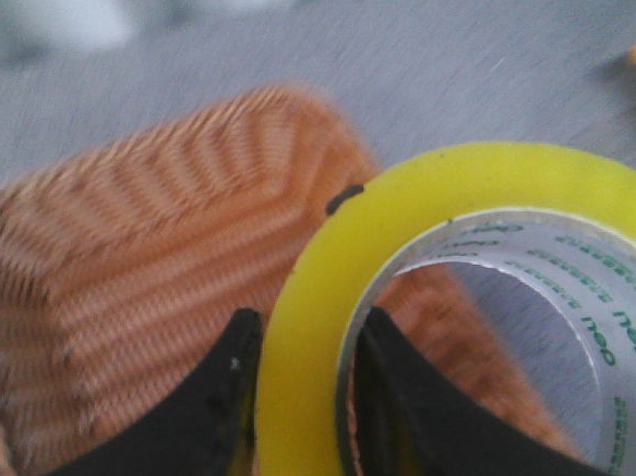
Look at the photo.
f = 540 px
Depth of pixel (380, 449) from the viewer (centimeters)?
Close to 9.4 cm.
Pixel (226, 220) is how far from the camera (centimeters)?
I'd estimate 34.9 cm.
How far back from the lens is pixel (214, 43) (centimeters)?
Its depth is about 42.2 cm.
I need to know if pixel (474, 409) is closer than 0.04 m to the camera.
no
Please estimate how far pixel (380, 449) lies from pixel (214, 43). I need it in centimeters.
The distance is about 39.1 cm.
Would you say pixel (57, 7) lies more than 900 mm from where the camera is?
no
